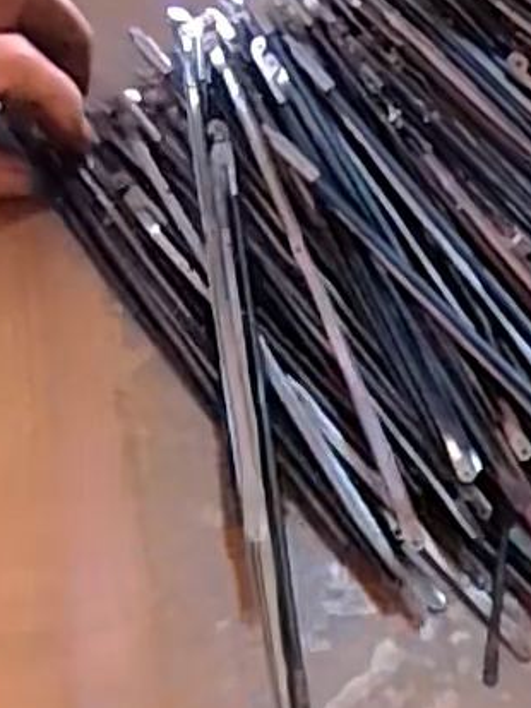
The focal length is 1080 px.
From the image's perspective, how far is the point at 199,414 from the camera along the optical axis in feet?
1.065

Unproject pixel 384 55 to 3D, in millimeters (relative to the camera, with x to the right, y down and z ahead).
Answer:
(36, -90, 316)

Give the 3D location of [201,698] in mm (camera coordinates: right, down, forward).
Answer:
(-14, 83, 290)

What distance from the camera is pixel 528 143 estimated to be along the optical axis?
0.300 m

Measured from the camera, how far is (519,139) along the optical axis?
0.301 m

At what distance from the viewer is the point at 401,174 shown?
315 millimetres

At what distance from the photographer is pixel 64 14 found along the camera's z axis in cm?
34.0

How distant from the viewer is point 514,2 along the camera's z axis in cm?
29.0

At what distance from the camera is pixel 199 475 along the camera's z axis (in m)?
0.316

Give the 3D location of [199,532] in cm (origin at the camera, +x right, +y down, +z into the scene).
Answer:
(-1.7, 4.6, 30.9)

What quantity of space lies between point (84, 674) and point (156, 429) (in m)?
0.066

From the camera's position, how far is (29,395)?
333 millimetres

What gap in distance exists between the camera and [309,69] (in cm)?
33.2
